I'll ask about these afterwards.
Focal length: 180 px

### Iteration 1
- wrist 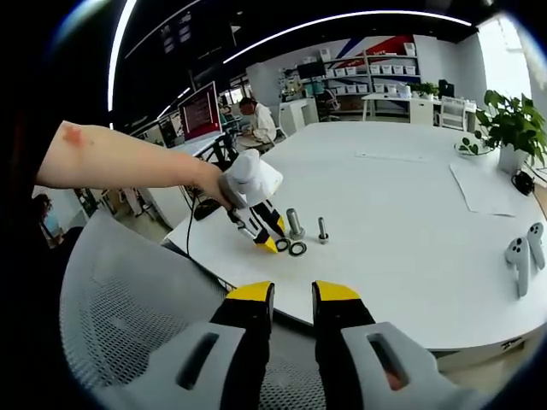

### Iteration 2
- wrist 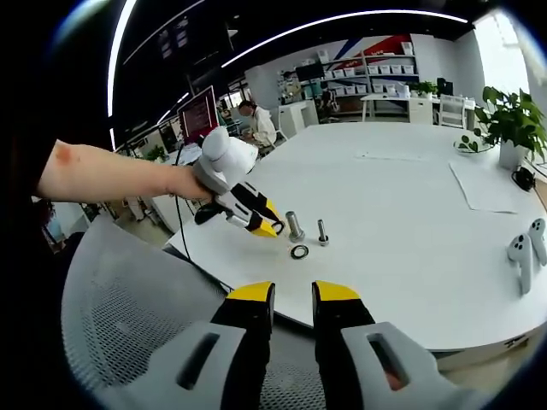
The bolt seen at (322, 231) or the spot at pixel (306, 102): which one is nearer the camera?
bolt seen at (322, 231)
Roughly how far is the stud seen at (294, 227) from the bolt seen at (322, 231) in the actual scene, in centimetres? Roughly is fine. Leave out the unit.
6
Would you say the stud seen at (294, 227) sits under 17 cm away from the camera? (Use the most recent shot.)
No.
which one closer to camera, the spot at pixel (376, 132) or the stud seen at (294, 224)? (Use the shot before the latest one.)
stud seen at (294, 224)
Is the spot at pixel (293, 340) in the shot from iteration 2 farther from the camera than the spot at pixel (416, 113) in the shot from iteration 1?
No.
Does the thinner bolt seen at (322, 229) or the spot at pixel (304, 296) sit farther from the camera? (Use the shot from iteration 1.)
thinner bolt seen at (322, 229)
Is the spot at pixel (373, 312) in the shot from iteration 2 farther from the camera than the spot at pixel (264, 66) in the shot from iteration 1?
No.
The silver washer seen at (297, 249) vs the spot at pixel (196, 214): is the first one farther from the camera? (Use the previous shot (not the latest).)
No.
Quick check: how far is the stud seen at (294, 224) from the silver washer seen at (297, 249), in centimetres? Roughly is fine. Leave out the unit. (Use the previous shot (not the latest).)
5
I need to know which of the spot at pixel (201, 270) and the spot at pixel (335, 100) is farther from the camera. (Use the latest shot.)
spot at pixel (335, 100)
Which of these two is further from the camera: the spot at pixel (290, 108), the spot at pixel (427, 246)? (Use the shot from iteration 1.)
spot at pixel (290, 108)
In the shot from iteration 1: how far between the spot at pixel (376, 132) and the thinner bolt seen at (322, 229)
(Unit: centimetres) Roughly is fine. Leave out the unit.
75
